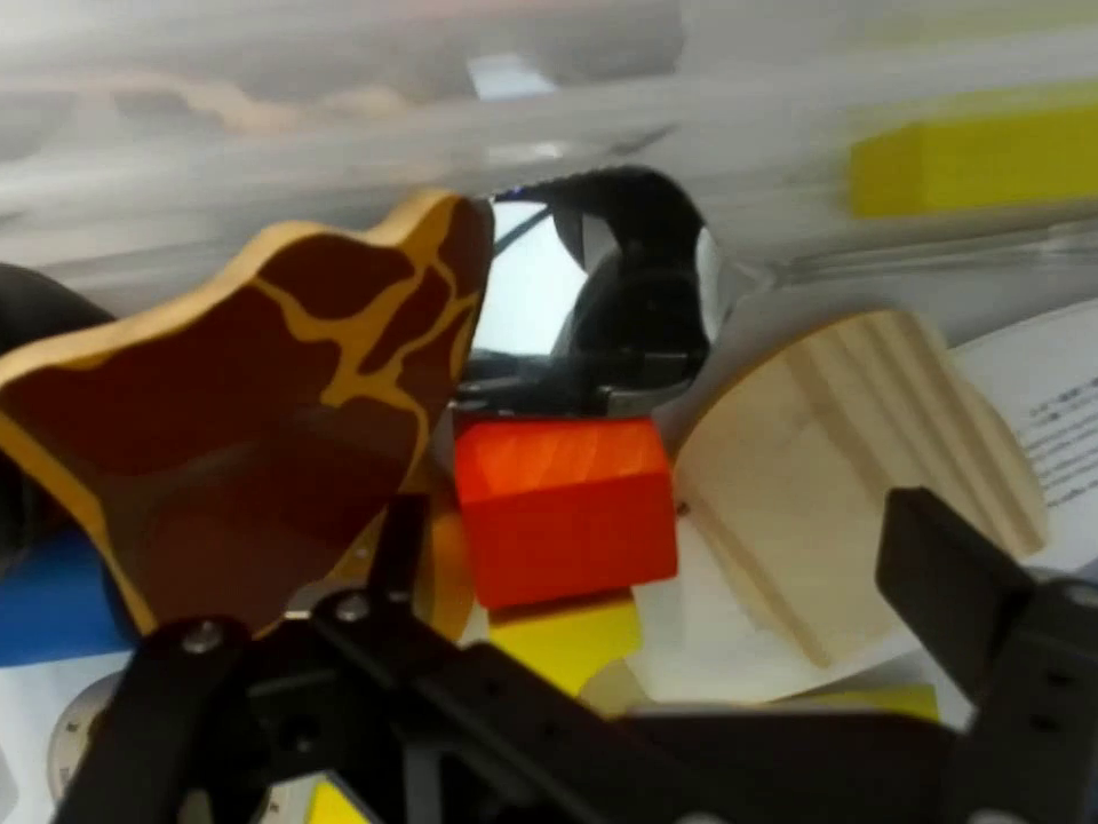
Going straight from the orange block at (x=566, y=528) to the brown steak-shaped toy at (x=259, y=446) covers 6.2 cm.
Of the brown steak-shaped toy at (x=259, y=446) and the orange block at (x=566, y=528), the more distant from the viewpoint is the orange block.
The breadth of the brown steak-shaped toy at (x=259, y=446) is about 7.6 cm.
